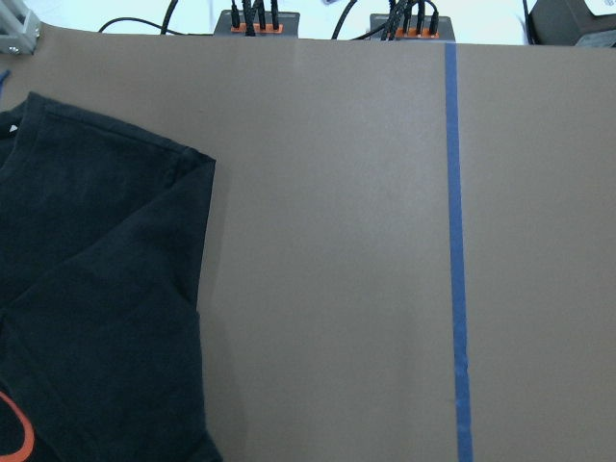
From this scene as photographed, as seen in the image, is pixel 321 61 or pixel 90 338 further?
pixel 321 61

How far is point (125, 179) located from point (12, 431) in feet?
0.652

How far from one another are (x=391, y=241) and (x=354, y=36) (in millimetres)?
283

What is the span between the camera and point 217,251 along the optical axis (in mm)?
349

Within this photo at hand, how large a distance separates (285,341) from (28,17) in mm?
353

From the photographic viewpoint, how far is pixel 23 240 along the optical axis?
0.352 metres

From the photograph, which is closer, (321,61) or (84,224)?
(84,224)

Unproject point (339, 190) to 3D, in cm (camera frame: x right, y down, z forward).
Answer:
(2.4, -3.2, 36.1)

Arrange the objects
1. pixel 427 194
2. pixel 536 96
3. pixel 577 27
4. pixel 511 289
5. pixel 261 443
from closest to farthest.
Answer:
pixel 261 443 < pixel 511 289 < pixel 427 194 < pixel 536 96 < pixel 577 27

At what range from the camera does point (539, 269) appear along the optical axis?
0.339 meters

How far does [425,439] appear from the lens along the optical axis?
304 mm

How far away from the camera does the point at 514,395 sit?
1.023 ft

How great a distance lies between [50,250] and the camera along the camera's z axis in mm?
349

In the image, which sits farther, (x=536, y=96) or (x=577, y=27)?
(x=577, y=27)

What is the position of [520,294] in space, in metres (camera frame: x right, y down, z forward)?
(0.158, 0.048, 0.333)

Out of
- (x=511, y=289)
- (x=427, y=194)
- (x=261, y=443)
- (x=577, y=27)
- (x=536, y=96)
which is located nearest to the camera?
(x=261, y=443)

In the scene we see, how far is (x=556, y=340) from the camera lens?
1.059ft

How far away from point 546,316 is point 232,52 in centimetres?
34.0

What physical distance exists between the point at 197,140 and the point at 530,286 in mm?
291

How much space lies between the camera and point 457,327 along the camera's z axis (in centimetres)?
32.7

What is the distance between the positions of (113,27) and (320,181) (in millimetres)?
370

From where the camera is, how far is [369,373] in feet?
1.042

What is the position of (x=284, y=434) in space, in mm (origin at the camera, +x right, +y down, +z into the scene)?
(-17, 142, 307)
